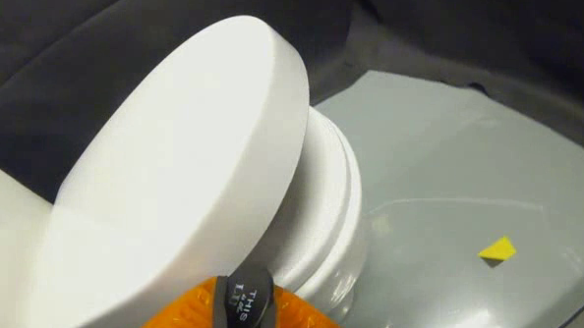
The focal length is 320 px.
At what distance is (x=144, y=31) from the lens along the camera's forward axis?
593mm

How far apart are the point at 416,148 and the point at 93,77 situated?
669 millimetres

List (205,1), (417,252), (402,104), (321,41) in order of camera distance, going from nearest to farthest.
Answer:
1. (417,252)
2. (402,104)
3. (205,1)
4. (321,41)

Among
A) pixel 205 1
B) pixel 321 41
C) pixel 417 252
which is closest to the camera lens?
pixel 417 252

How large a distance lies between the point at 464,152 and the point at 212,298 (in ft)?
1.357

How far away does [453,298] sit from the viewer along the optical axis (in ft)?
0.924

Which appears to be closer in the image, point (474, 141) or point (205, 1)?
point (474, 141)

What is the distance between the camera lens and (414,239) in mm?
355

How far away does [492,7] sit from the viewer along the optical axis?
516mm

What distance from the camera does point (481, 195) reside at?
14.00 inches

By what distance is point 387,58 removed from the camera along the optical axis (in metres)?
0.714

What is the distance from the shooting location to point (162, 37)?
620 millimetres

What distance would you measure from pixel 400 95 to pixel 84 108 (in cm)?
68.4

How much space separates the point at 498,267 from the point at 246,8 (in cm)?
74.1

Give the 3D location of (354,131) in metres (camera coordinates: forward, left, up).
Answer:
(0.542, -0.108, 0.063)

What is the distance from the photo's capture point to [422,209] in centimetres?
38.0

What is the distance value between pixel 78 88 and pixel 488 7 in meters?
0.941

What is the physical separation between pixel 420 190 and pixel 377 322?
0.654 feet

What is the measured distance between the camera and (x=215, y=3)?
2.054 ft

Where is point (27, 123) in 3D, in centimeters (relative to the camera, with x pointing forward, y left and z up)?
(57.4, 62.6, 11.0)

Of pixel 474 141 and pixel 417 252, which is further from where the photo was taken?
pixel 474 141

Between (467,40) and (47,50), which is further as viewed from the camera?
(467,40)

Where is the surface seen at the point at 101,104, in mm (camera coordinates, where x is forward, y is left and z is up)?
(642, 436, 159)
